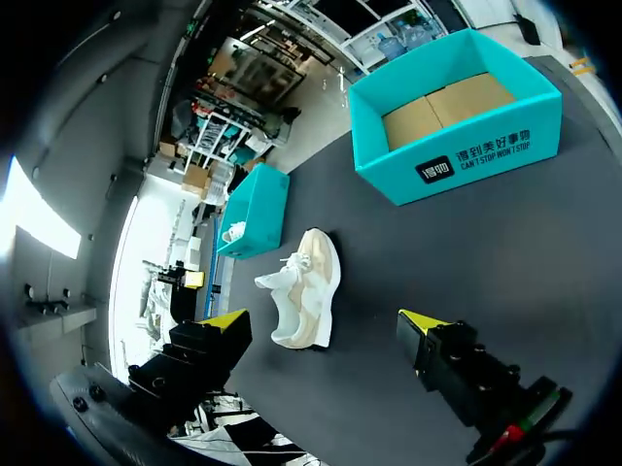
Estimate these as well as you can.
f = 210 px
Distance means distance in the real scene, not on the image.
Straight-line distance, pixel 317,315 to pixel 498,225: 15.1 in.
Between pixel 174,111 and pixel 498,225, the one that comes first in depth is pixel 498,225.
The camera's distance to pixel 153,266 comes out to 50.7 in.
The camera's distance to pixel 317,315 comes out to 16.1 in.
In camera coordinates, pixel 471,308 has a depth of 9.4 in.
